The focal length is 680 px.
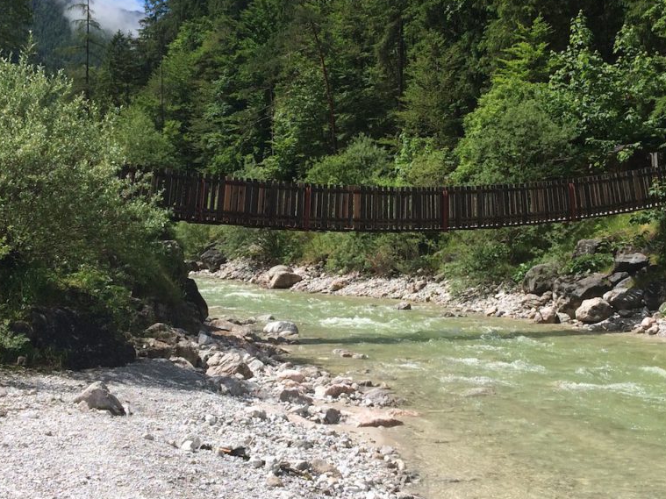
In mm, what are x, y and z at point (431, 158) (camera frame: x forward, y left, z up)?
(26698, -3874, 3597)

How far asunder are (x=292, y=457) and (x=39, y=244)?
4.82 metres

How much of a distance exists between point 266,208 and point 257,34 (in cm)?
3790

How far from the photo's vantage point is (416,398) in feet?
30.7

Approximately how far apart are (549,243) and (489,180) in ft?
9.02

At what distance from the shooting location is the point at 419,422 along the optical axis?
8150 mm

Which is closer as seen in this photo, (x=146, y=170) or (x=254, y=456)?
(x=254, y=456)

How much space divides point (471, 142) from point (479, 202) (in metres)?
5.50

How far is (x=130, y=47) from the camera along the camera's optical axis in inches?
2501

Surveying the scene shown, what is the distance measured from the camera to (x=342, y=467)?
6.27 metres

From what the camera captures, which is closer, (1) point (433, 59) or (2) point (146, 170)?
(2) point (146, 170)

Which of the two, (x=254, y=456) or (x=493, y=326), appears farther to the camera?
(x=493, y=326)

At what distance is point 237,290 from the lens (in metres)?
25.6

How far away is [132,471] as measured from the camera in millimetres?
5016

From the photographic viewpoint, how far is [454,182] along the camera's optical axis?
24.1 metres

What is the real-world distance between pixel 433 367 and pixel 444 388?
161cm

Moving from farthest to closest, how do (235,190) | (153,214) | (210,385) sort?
(235,190) → (153,214) → (210,385)

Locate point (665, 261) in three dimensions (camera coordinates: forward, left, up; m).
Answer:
(17.08, -8.43, -0.31)

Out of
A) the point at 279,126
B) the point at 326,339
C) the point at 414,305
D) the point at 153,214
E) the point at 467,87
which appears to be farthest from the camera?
the point at 279,126

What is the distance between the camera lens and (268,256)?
32650 millimetres

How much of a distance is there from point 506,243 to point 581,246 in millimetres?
2962

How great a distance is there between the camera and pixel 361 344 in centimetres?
1405

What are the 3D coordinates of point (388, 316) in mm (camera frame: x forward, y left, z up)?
(18192, -1474, -1766)
